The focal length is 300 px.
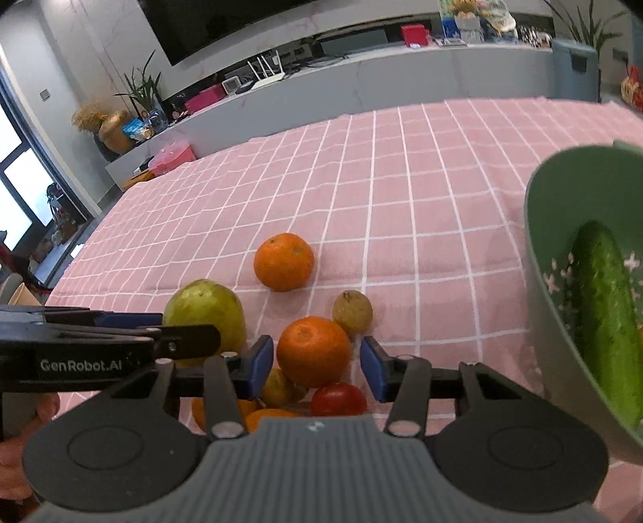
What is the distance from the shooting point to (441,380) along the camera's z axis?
8.3 cm

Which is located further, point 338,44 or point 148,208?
point 338,44

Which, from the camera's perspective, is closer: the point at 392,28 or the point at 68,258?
the point at 392,28

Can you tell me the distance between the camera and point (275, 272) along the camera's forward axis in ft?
0.724

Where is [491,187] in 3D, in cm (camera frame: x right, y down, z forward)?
(15.9, -7.8, 23.7)

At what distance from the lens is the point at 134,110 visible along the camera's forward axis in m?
1.835

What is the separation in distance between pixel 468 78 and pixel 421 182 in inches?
56.48

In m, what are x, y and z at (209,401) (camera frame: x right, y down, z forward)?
(-0.028, 0.033, 0.068)

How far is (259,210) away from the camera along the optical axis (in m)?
0.338

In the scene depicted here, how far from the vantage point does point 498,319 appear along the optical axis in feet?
0.532

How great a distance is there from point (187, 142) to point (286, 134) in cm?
168.3

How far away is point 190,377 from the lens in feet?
0.278

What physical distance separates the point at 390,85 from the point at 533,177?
152.9 centimetres

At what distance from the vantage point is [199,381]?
0.278 feet

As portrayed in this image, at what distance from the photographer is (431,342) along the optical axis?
0.565 feet

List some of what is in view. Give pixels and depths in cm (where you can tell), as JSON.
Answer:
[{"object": "red tomato", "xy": [338, 399], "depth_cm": 14.9}, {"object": "green bowl", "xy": [543, 225], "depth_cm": 13.7}, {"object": "small brownish fruit", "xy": [353, 312], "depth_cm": 18.3}, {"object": "small yellow fruit", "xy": [277, 388], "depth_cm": 16.7}, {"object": "cucumber", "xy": [607, 322]}]

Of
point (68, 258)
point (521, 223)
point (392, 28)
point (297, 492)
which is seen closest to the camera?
point (297, 492)

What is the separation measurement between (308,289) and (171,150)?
1.990m
